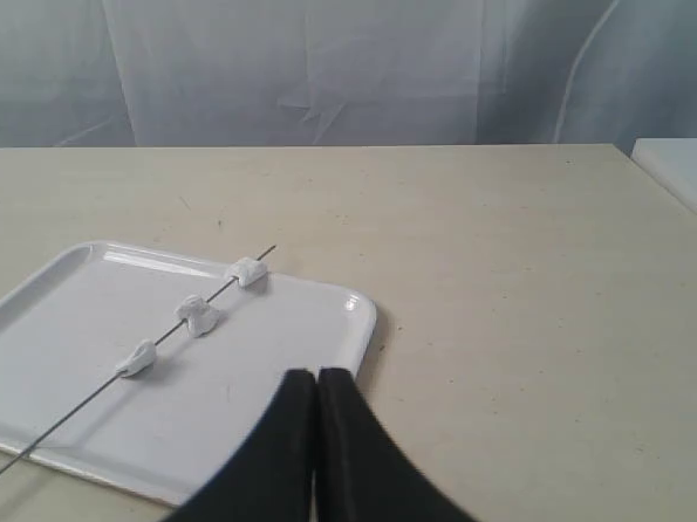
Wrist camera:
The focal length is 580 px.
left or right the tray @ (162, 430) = left
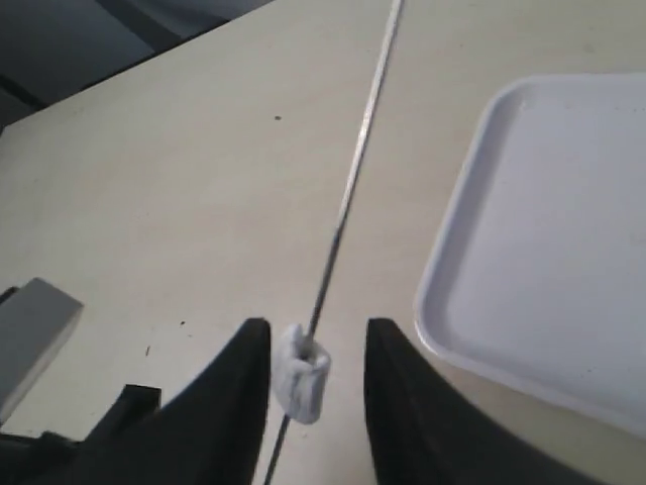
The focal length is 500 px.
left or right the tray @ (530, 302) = right
